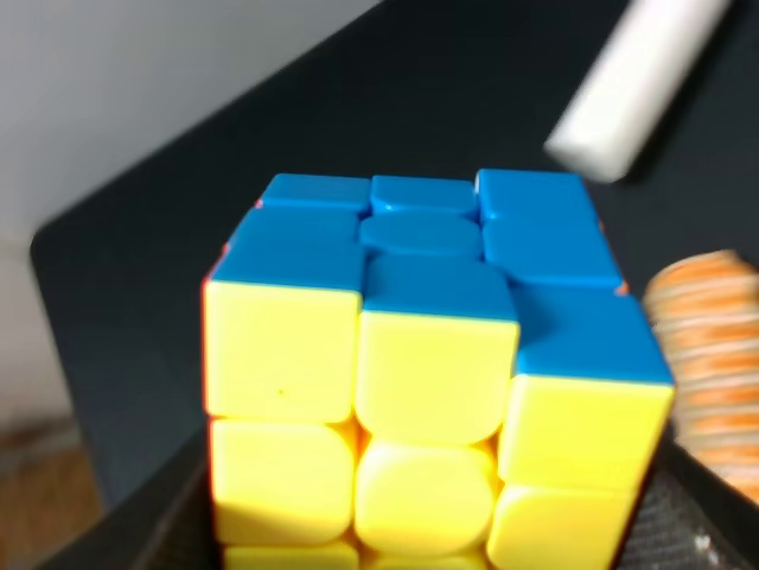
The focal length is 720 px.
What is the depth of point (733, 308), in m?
0.411
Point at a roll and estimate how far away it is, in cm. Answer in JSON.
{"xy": [712, 358], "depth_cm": 40.7}
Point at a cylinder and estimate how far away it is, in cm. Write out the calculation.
Location: (635, 83)
Edge pixels: (600, 54), (673, 98)
Size in pixels = √((673 - 600)² + (98 - 54)²) = 85 px
Real size ≈ 5.6 cm
Depth = focal length × real size / size in pixels = 720 × 5.6 / 85 = 47.4 cm
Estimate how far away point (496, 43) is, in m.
0.533
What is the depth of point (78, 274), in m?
0.630
